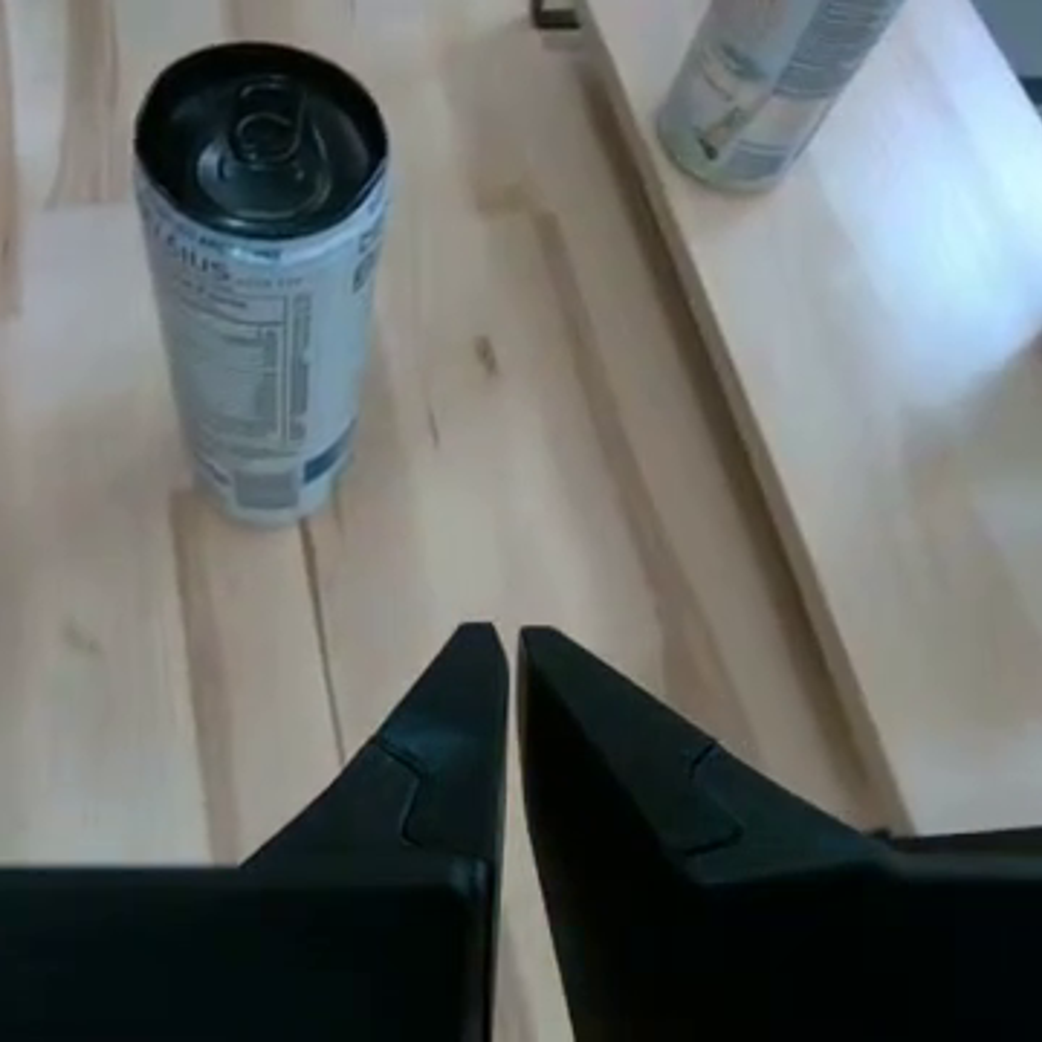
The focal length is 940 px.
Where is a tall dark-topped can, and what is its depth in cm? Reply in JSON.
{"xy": [261, 131], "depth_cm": 20.3}
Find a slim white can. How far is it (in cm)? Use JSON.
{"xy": [777, 56], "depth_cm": 31.2}
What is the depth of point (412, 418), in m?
0.358
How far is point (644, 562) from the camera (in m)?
0.350
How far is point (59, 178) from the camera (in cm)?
37.6
